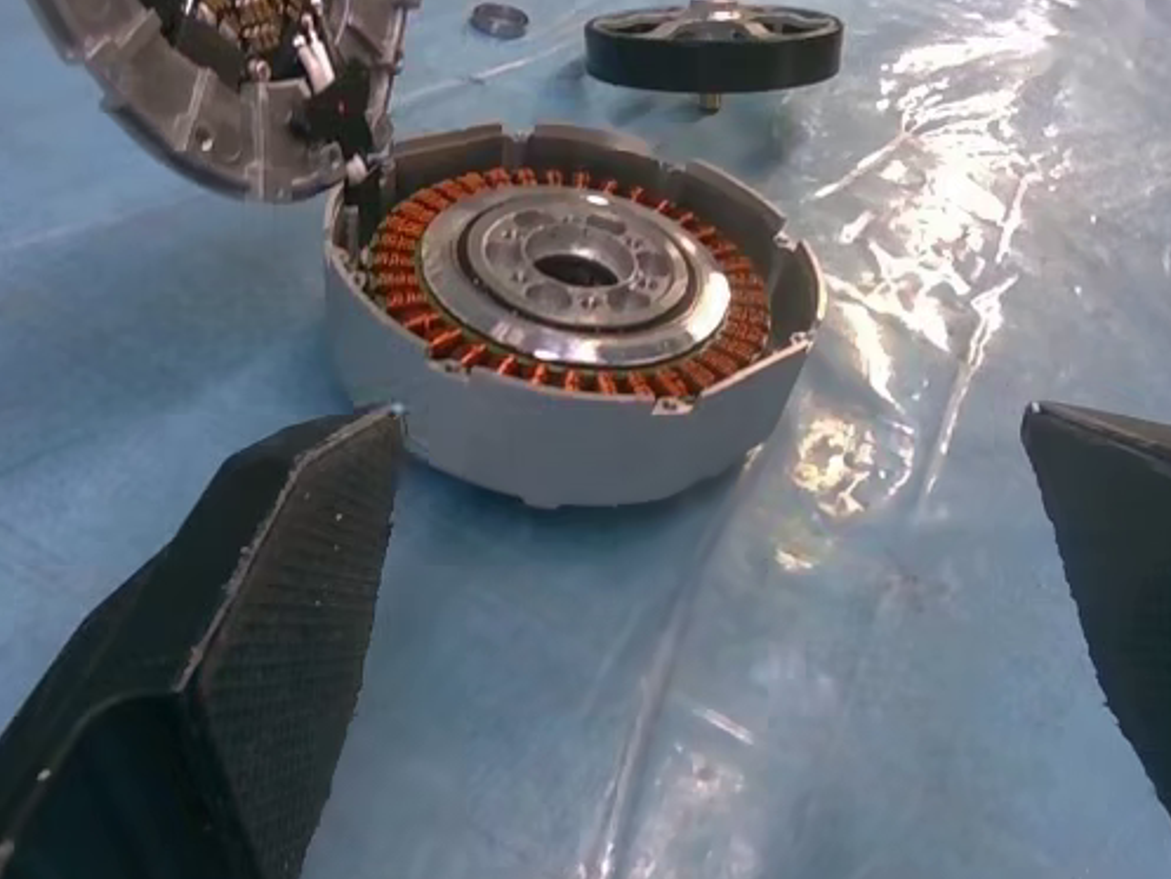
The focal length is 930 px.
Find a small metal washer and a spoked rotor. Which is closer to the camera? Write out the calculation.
Small metal washer: at (498, 22), depth ≈ 33.0 cm
Spoked rotor: at (712, 45), depth ≈ 27.3 cm
Compare the depths: 27.3 < 33.0
Answer: spoked rotor
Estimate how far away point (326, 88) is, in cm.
16.7
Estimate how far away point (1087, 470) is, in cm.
8.6
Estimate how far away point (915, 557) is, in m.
0.182
